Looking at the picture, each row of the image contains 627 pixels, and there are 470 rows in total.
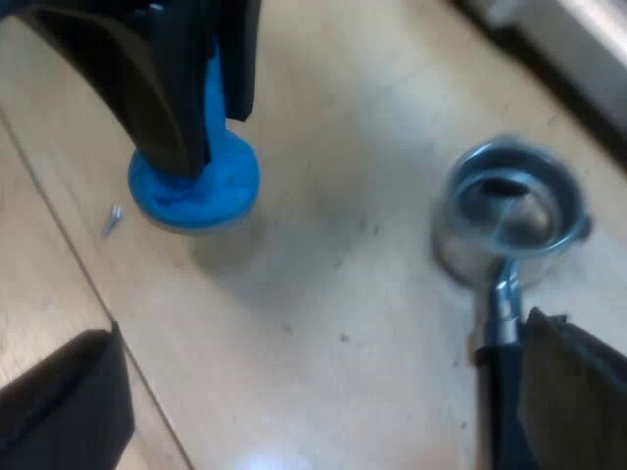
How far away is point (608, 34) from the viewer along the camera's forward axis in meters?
0.28

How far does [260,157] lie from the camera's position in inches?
11.77

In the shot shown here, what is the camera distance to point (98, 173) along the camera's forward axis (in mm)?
287

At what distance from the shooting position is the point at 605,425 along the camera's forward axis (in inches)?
3.14

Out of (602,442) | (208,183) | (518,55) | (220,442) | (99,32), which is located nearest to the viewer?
(602,442)

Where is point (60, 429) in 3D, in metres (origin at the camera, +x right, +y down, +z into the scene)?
(-0.037, 0.026, 0.085)

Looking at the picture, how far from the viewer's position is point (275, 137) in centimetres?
30.5

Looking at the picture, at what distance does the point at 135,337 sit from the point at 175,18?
15.0 cm

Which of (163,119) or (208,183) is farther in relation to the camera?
(208,183)

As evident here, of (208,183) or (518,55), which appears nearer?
(208,183)

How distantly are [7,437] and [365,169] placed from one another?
0.802ft

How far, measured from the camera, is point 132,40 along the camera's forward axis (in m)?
0.15

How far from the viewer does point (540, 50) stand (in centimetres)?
31.5

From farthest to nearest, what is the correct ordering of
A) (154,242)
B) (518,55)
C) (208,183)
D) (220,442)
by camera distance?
(518,55), (154,242), (220,442), (208,183)

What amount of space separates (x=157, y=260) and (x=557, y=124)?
219mm

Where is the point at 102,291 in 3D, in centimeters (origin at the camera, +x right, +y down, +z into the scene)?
(-9.6, 2.0, 26.4)

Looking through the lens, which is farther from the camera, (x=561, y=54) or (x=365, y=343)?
(x=561, y=54)

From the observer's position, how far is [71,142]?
293mm

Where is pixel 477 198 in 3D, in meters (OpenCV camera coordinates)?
(0.073, -0.022, 0.280)

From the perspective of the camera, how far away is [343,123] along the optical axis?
1.023 ft

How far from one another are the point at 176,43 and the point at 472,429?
0.19 metres

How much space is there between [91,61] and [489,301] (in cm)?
18.3

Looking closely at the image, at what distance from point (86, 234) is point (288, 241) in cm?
9.2
